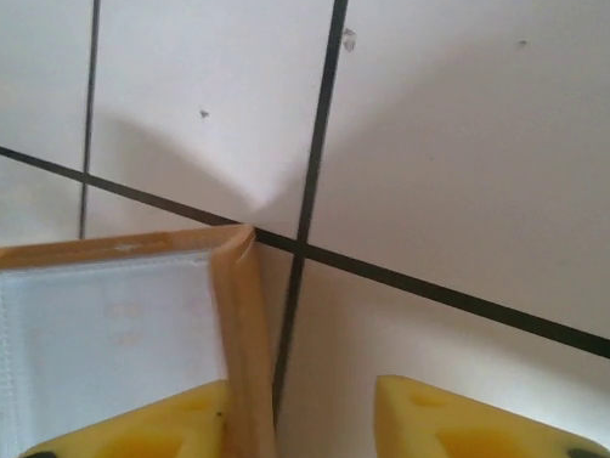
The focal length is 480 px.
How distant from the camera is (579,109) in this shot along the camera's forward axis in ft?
0.31

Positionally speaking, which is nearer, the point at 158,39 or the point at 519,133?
the point at 519,133

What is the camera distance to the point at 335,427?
13.4 centimetres

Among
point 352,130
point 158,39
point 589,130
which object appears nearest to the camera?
point 589,130

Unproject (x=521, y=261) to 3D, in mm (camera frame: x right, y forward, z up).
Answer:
(47, 104, -7)

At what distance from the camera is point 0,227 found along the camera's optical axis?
0.723 ft

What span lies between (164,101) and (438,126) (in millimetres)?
90

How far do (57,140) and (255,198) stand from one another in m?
0.10

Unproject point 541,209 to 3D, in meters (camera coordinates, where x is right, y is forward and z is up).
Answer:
(0.050, 0.101, 0.004)

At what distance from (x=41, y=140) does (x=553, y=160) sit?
188 millimetres

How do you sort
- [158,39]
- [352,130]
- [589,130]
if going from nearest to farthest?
[589,130] → [352,130] → [158,39]

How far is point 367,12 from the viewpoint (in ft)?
0.38

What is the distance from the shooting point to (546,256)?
0.10 metres

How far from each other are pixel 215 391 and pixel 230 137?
0.268ft

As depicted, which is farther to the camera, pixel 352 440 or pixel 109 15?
pixel 109 15

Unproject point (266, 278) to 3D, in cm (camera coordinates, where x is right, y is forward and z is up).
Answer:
(-1.1, 14.1, -1.5)

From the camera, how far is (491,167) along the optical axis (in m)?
0.10

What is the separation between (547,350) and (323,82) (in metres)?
0.08

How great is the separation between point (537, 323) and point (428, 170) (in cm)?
4.1

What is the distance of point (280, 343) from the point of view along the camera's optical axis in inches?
5.55

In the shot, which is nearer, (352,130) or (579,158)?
(579,158)

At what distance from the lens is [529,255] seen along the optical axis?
0.338 ft

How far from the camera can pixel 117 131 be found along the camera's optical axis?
0.555 feet
